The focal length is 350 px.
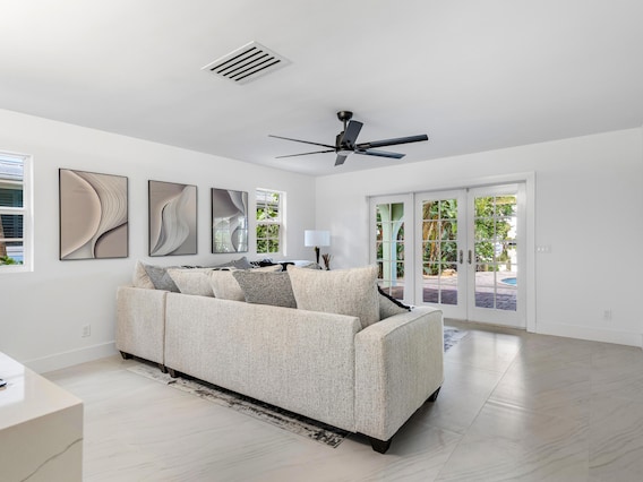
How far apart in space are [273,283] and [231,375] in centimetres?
77

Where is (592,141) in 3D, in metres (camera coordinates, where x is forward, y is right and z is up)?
(4.03, 3.18, 1.16)

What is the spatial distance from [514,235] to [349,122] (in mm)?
2898

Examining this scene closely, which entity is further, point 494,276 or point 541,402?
point 494,276

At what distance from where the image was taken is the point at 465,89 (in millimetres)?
2782

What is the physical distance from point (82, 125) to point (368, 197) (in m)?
4.05

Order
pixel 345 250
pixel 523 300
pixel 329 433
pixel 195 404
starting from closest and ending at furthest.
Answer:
pixel 329 433
pixel 195 404
pixel 523 300
pixel 345 250

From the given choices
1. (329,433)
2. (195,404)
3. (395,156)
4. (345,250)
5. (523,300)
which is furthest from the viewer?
(345,250)

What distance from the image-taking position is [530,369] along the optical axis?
3176mm

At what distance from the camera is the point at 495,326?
476cm

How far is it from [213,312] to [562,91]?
10.8 feet

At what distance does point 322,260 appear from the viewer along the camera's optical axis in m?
6.52

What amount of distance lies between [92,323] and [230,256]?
6.05 ft

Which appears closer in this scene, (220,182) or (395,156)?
(395,156)

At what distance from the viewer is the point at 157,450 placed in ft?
6.75

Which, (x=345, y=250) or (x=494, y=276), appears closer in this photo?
(x=494, y=276)

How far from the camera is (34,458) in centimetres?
94

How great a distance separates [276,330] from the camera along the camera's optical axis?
2.37 m

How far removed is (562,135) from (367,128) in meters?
2.36

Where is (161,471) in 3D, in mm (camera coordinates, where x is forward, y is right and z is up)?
(1877, -829, -1198)

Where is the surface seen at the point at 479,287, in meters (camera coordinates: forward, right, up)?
(4.95, 2.25, -0.67)

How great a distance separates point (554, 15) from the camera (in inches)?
73.3

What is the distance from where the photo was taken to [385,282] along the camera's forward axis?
19.8 feet
